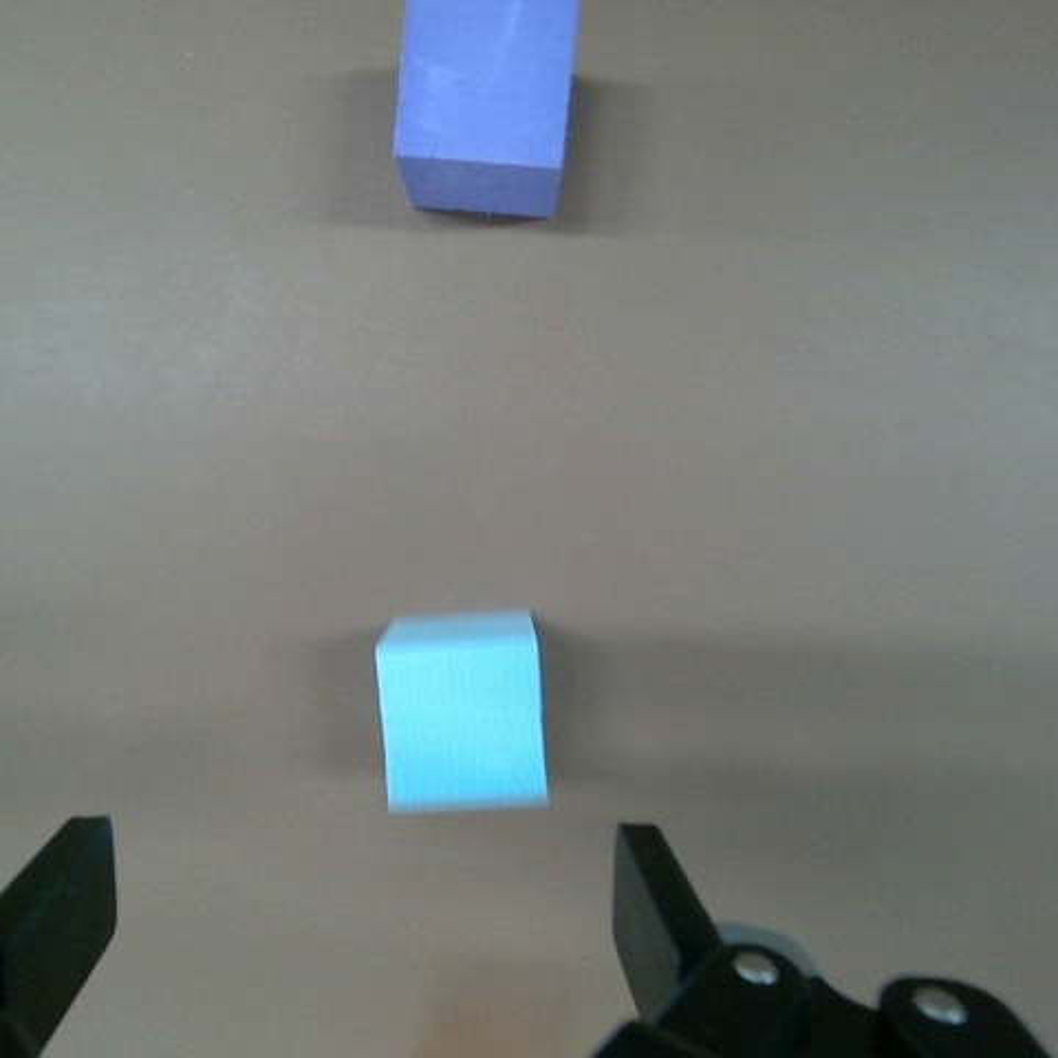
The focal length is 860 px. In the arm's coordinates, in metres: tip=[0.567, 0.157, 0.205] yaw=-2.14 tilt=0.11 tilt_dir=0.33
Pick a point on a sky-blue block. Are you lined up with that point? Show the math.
Sky-blue block: pixel (459, 673)
Where the gripper would land: (429, 680)
Gap right in the picture ≈ 0.011 m
Gap up in the picture ≈ 0.003 m
Picture right, in the arm's axes = (cos(yaw), sin(yaw)) = (cos(-2.14), sin(-2.14)) = (-0.539, -0.842)
Picture up, in the arm's axes = (-sin(yaw), cos(yaw)) = (0.842, -0.539)
Move = gap right × picture right + gap up × picture up = 0.011 × (-0.539, -0.842) + 0.003 × (0.842, -0.539) = (-0.003, -0.011) m
New position = tip + move = (0.567, 0.157) + (-0.003, -0.011) = (0.564, 0.146) m
Distance to move = √((-0.003)² + (-0.011)²) = 0.011 m
Lined up (within 0.02 m)? 0.011 < 0.02, so yes
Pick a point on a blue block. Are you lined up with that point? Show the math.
Blue block: pixel (490, 65)
Where the gripper would land: (429, 680)
Gap right in the picture ≈ 0.025 m
Gap up in the picture ≈ 0.215 m
Picture right, in the arm's axes = (cos(yaw), sin(yaw)) = (cos(-2.14), sin(-2.14)) = (-0.539, -0.842)
Picture up, in the arm's axes = (-sin(yaw), cos(yaw)) = (0.842, -0.539)
Move = gap right × picture right + gap up × picture up = 0.025 × (-0.539, -0.842) + 0.215 × (0.842, -0.539) = (0.168, -0.137) m
New position = tip + move = (0.567, 0.157) + (0.168, -0.137) = (0.735, 0.020) m
Distance to move = √(0.168² + (-0.137)²) = 0.217 m
Lined up (within 0.02 m)? 0.217 ≥ 0.02, so no
